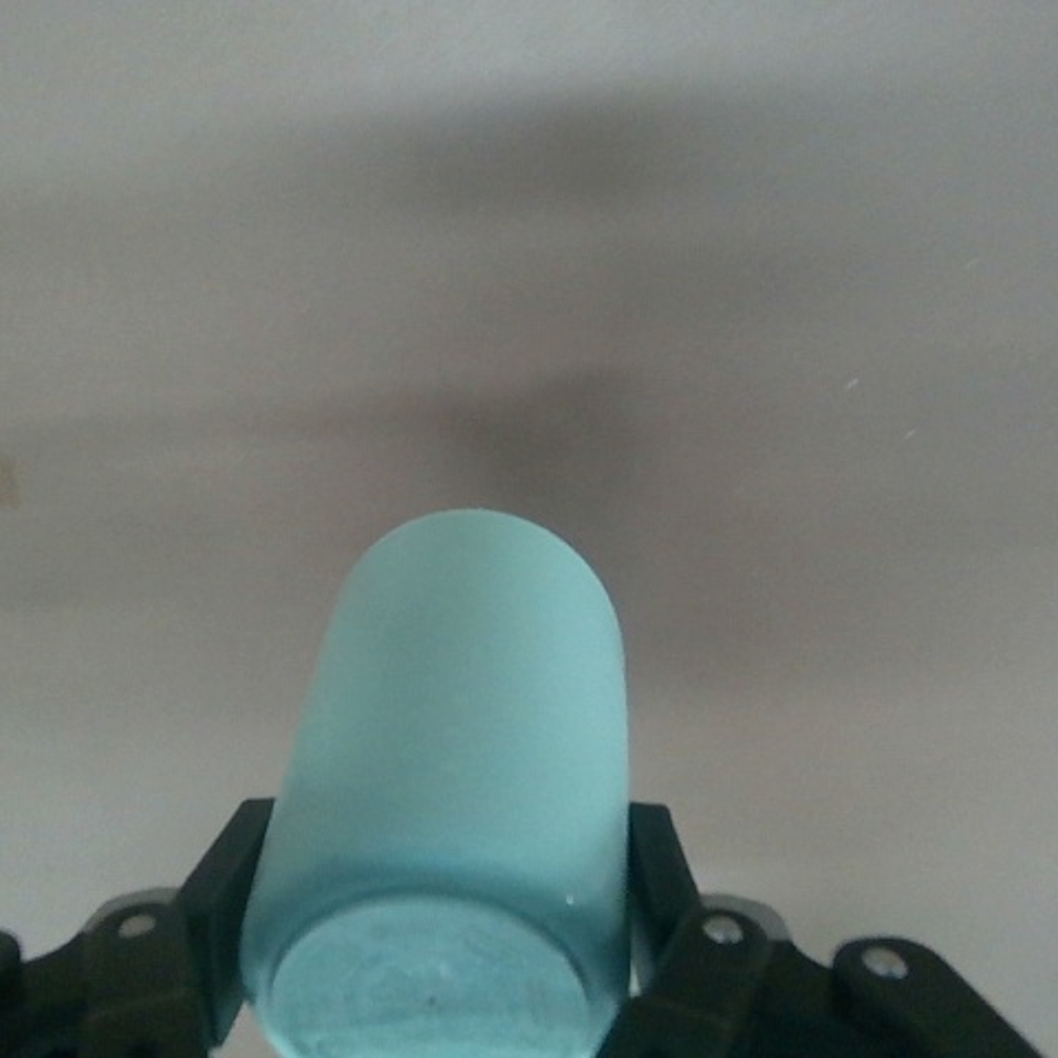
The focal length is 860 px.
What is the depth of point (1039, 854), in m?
0.431
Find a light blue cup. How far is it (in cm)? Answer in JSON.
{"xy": [435, 909], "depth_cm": 11.9}
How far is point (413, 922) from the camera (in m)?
0.120
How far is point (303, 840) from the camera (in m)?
0.129
